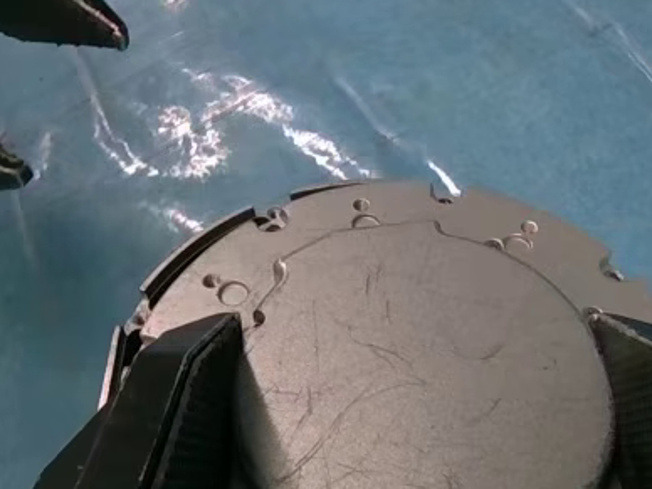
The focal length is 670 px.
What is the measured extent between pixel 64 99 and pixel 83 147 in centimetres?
2.4

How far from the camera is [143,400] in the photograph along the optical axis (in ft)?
0.25

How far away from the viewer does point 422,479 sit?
82 mm

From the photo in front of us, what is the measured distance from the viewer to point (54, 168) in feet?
0.67

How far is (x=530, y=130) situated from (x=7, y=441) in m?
0.15

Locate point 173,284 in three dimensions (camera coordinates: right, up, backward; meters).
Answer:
(-0.025, -0.007, -0.110)

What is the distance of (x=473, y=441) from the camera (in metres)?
0.09

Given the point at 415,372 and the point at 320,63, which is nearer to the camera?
the point at 415,372

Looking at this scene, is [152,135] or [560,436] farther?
[152,135]

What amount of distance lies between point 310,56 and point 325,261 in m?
0.12

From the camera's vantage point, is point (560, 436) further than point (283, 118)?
No

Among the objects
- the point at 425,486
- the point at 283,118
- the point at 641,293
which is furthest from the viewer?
the point at 283,118

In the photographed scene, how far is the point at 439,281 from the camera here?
0.10 meters

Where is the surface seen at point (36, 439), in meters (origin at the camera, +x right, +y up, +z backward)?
(-0.070, -0.047, -0.159)

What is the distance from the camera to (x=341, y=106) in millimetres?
192

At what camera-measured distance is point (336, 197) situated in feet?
0.40

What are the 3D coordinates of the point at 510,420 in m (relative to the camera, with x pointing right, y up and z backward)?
(0.024, -0.023, -0.086)

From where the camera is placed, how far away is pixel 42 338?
174 millimetres

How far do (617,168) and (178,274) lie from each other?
111 mm

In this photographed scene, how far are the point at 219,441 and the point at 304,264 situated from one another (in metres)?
0.03

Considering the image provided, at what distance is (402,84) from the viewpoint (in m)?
0.19

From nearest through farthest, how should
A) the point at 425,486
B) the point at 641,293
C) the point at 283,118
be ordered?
the point at 425,486, the point at 641,293, the point at 283,118

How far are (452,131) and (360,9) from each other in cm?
5.8
